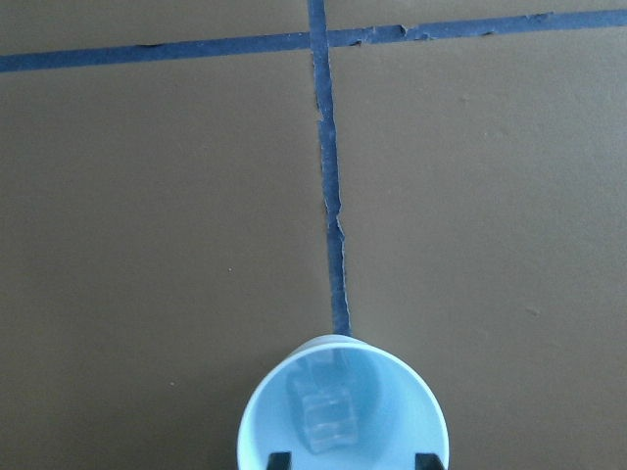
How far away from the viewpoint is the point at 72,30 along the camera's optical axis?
259mm

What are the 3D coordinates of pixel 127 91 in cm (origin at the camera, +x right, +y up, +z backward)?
(-10.6, 8.1, -25.7)

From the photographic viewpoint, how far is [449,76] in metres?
0.259

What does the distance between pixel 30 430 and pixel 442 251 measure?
0.248 metres

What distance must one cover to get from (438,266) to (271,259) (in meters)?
0.093

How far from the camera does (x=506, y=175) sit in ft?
0.843

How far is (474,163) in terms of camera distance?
0.257 m

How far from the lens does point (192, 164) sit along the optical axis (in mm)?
256

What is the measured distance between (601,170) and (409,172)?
11.0 centimetres

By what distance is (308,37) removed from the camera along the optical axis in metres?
0.260

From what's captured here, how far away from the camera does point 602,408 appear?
0.821 feet

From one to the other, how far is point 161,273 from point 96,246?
0.129 ft

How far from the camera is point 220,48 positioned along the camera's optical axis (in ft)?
0.850

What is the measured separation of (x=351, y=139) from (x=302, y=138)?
0.028m

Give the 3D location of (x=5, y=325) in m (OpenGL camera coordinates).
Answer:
(-0.171, -0.051, -0.250)

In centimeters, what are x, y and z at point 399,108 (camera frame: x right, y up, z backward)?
(4.8, 7.2, -25.8)

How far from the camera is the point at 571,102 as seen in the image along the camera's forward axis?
0.851 feet

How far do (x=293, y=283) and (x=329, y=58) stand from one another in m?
0.130
